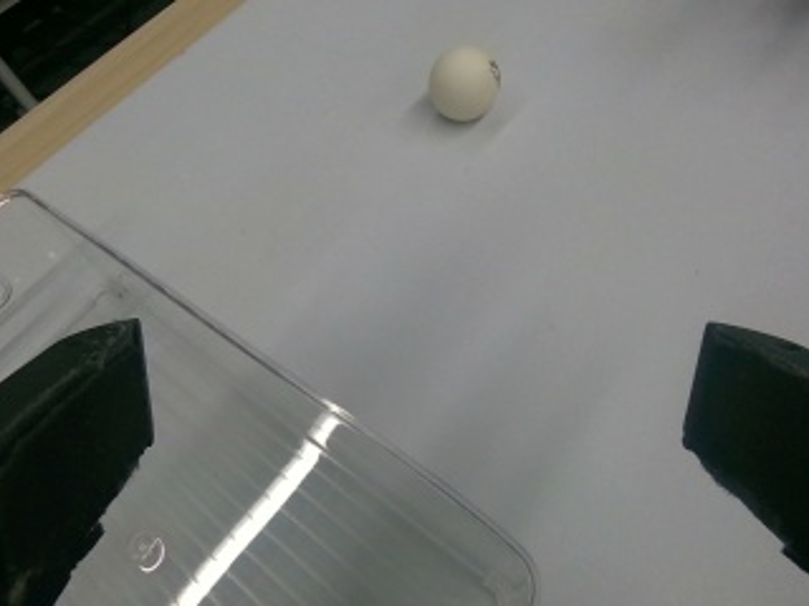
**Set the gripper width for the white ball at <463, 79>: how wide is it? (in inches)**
1.5

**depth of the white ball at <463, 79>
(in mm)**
300

